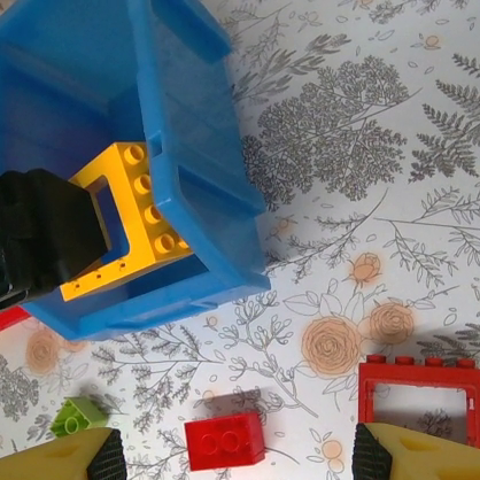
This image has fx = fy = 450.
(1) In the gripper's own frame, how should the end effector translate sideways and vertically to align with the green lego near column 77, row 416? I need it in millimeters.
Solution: Move the gripper 123 mm to the left and 180 mm down.
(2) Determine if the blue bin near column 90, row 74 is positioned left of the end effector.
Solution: yes
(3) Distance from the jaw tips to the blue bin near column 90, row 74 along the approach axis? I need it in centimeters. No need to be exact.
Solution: 33 cm from the fingertips.
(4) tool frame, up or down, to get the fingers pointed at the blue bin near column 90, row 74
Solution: In the gripper frame, the vertical direction toward the blue bin near column 90, row 74 is up.
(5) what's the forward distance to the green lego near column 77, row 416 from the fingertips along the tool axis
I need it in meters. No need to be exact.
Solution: Around 0.21 m forward.
